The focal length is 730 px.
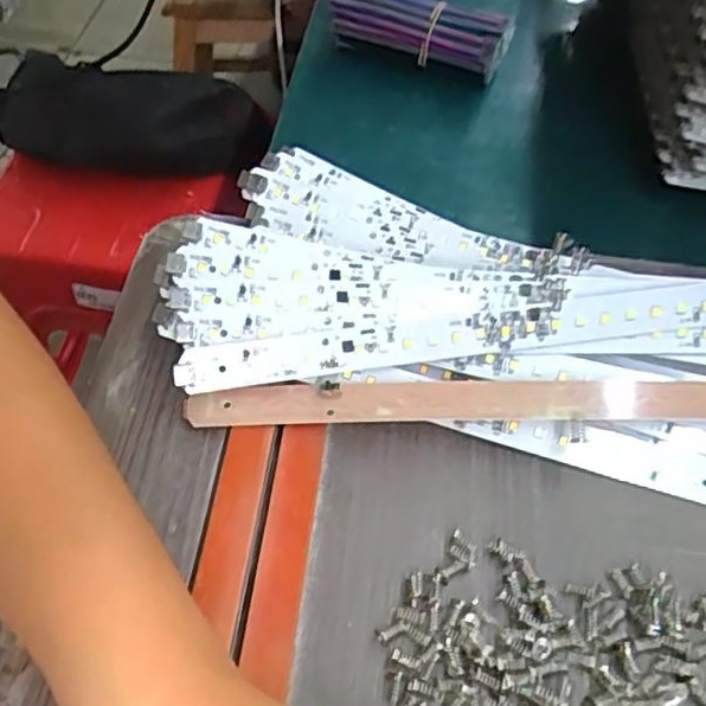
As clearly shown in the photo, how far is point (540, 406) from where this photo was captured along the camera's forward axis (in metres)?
0.295

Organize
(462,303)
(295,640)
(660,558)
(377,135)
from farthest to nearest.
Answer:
(377,135), (462,303), (660,558), (295,640)

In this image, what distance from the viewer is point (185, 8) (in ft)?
3.469

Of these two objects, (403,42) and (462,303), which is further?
(403,42)

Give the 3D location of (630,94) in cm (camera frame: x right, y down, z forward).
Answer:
(15.6, -14.6, 45.5)

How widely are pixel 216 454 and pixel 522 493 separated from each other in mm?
123

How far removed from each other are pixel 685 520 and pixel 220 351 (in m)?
0.190

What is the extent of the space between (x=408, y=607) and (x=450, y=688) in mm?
31

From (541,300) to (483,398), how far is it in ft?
0.159

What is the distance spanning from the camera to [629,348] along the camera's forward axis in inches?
12.44

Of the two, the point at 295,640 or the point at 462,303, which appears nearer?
the point at 295,640

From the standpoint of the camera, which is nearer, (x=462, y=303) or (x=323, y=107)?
(x=462, y=303)

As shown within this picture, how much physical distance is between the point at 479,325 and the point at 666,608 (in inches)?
4.86

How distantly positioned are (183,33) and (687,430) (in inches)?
39.60

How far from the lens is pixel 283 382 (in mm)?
296

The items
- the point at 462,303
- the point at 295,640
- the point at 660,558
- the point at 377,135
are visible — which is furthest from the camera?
the point at 377,135

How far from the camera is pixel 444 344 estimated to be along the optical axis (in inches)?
12.05

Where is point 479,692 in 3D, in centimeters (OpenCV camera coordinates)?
(4.2, 11.4, 24.2)

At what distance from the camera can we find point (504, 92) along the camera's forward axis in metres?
0.472

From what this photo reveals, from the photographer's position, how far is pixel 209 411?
29.5 centimetres

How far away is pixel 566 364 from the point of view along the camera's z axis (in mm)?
313

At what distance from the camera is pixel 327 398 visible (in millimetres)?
296

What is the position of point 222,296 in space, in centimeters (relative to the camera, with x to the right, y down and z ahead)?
(-5.4, -2.3, 29.8)
